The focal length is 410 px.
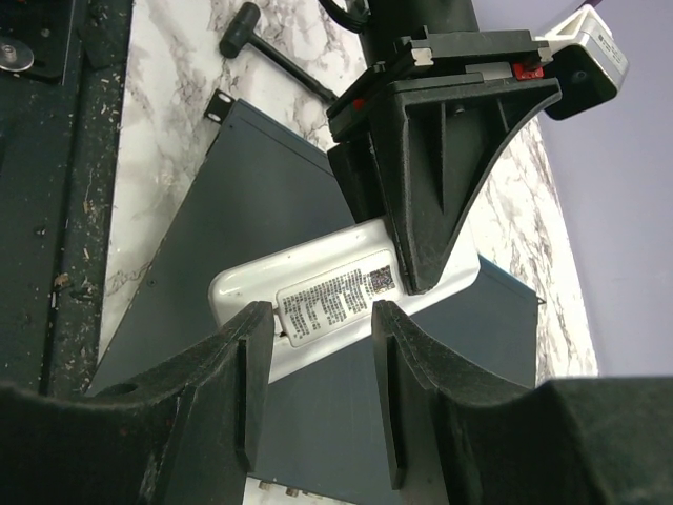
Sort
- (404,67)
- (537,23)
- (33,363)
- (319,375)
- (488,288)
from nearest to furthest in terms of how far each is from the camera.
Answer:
(404,67) → (33,363) → (319,375) → (488,288) → (537,23)

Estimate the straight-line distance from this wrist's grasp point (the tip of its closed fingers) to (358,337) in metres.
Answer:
0.040

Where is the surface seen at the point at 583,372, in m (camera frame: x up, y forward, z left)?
(-0.183, 0.631, -0.377)

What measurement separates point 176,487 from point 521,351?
49.7 cm

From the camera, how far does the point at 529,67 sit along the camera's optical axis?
0.645 feet

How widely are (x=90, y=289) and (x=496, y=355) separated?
41.1cm

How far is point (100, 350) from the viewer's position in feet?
0.985

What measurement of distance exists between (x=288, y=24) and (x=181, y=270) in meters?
0.353

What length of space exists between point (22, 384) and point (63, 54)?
264mm

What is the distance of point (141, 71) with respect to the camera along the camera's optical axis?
0.376 metres

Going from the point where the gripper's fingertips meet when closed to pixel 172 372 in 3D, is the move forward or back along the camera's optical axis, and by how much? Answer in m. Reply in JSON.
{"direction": "back", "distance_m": 0.067}

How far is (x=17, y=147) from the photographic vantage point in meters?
0.306

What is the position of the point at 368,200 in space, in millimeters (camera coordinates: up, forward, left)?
(27, 209, -15)

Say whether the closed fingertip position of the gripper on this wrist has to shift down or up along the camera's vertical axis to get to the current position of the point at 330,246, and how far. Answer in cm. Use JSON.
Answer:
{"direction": "up", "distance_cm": 2.3}

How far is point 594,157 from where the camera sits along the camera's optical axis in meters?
0.714

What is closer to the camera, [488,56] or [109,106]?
[488,56]

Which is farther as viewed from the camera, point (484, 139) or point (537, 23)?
point (537, 23)

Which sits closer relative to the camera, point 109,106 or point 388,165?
point 388,165

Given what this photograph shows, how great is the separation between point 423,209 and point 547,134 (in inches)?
29.30

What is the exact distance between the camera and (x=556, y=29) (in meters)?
0.202

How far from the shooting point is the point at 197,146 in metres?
0.386

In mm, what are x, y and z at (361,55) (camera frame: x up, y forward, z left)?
(269, 555, -30)

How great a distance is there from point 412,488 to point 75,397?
1.005ft

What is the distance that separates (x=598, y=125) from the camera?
712mm

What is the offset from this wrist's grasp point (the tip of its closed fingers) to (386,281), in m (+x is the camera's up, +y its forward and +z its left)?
(0.008, 0.033, -0.027)

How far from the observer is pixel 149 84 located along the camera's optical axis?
378 mm

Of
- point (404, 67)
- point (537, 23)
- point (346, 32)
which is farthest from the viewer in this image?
point (537, 23)
